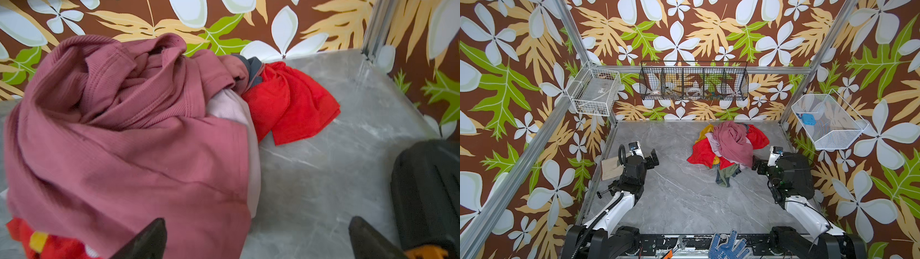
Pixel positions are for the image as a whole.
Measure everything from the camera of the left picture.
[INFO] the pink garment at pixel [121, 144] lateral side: left
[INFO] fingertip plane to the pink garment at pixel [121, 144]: 5 cm
